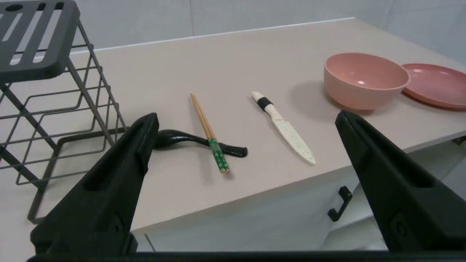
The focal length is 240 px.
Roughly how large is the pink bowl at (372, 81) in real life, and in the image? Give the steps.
True span: about 14.4 cm
Opposite edges: (325, 81), (408, 81)
Span in pixels = 408 - 325 = 83 px
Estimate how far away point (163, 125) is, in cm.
43.8
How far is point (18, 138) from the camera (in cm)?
41.4
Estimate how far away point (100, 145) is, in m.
0.40
